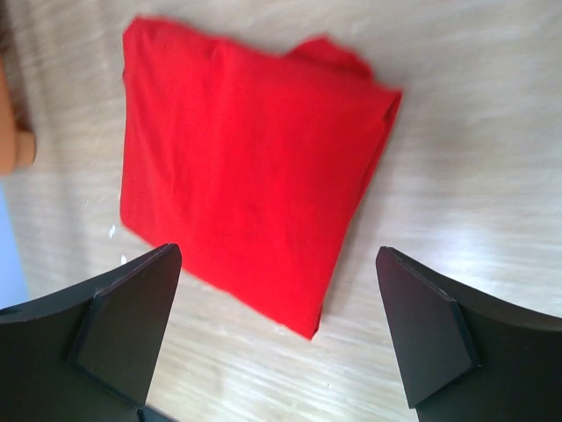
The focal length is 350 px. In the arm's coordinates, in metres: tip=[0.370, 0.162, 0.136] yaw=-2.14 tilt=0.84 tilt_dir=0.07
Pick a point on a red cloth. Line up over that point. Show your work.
Red cloth: at (255, 149)
Where the gripper would land: (372, 204)
Offset right in the picture ≈ -0.087 m
Offset up in the picture ≈ 0.038 m
Picture right, in the arm's axes = (cos(yaw), sin(yaw)) = (cos(-2.14), sin(-2.14)) = (-0.539, -0.842)
Picture up, in the arm's axes = (-sin(yaw), cos(yaw)) = (0.842, -0.539)
Move = offset right * picture right + offset up * picture up = -0.087 * (-0.539, -0.842) + 0.038 * (0.842, -0.539) = (0.079, 0.053) m
Goal = tip + move = (0.370, 0.162) + (0.079, 0.053) = (0.449, 0.215) m
Length of the move = sqrt(0.079^2 + 0.053^2) = 0.095 m
Already lined up (within 0.02 m)? 0.095 >= 0.02, so no
